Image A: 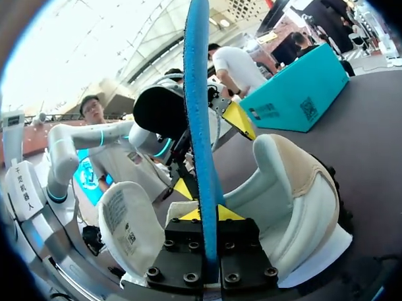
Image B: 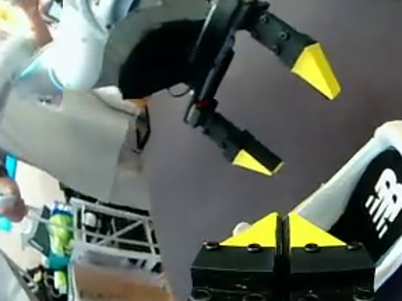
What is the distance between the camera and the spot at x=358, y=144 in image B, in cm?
29.2 centimetres
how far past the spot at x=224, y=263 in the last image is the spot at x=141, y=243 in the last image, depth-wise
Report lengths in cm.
207.8 centimetres
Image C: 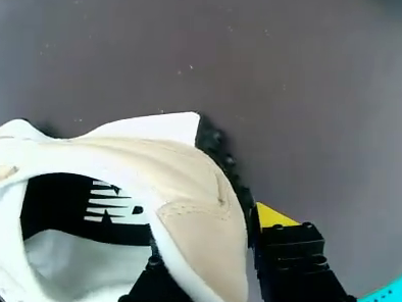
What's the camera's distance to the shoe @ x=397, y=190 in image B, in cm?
18.1 centimetres
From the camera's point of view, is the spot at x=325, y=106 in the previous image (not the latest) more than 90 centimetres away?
no
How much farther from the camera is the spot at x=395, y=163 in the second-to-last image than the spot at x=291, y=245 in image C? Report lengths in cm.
10.4 centimetres
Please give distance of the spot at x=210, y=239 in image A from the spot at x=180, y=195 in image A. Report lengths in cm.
55.1 centimetres
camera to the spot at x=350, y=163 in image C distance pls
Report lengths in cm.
14.4 centimetres
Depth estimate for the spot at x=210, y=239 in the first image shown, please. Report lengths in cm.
6.1 centimetres
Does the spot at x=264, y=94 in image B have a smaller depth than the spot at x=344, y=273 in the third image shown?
no
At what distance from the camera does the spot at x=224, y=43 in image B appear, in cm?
22.6 centimetres
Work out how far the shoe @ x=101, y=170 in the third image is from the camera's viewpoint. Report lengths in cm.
7.6 centimetres
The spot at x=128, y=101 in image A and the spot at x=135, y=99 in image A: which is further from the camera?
the spot at x=128, y=101 in image A
